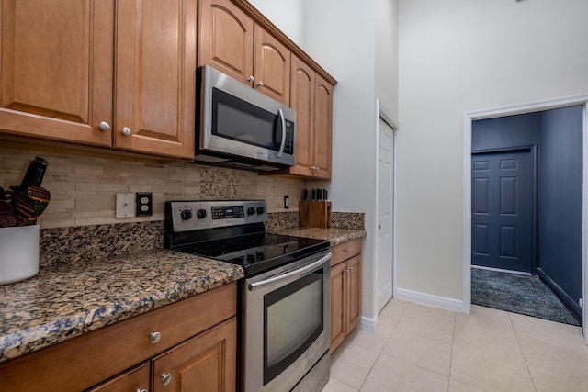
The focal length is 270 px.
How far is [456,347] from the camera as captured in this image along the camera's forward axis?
2023 millimetres

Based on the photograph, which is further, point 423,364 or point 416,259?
point 416,259

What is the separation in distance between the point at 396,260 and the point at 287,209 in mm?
1515

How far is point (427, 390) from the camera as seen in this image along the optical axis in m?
1.57

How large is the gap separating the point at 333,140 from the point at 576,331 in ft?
8.60

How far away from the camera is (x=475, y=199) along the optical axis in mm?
4320

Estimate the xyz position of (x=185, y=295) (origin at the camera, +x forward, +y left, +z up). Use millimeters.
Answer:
(823, 338, -308)

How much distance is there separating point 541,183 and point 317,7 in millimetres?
3883

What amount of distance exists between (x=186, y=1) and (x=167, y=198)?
933 mm

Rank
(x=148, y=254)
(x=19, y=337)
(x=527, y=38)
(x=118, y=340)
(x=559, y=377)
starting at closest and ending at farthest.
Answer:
(x=19, y=337)
(x=118, y=340)
(x=148, y=254)
(x=559, y=377)
(x=527, y=38)

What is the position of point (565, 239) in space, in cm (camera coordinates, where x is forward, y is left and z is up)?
(294, -301, -48)

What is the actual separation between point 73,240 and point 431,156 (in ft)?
9.80

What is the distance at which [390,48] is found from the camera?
2697mm

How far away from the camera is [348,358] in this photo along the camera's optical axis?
189 cm

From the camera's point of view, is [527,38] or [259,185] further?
[527,38]

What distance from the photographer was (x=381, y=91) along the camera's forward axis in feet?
8.04

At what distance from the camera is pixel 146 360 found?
29.9 inches

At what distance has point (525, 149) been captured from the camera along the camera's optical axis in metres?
3.96

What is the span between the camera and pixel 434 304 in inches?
109

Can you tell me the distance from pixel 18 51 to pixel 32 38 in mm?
61

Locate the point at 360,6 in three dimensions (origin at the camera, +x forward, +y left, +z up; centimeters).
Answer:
(236, -59, 168)

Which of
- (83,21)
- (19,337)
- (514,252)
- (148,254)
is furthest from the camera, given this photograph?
(514,252)

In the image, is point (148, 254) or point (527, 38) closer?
point (148, 254)
